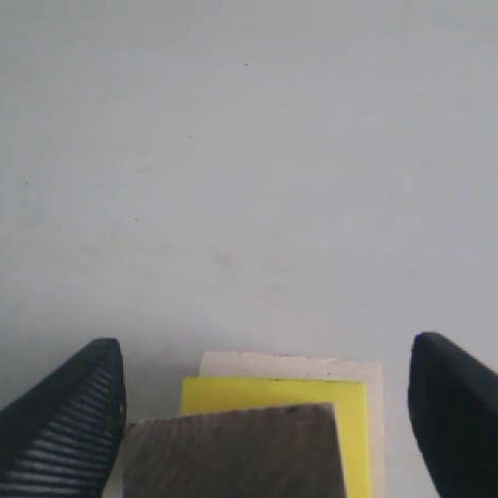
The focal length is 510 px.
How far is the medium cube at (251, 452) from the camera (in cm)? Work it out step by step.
Actual size ≈ 4.8 cm
Opposite edges: (121, 452), (339, 452)
Apparent size = 339 - 121 = 218 px
Depth = focal length · actual size / apparent size = 510 · 4.8 / 218 = 11.2 cm
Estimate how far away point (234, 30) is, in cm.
39.2
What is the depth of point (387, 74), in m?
0.360
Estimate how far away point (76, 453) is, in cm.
9.3
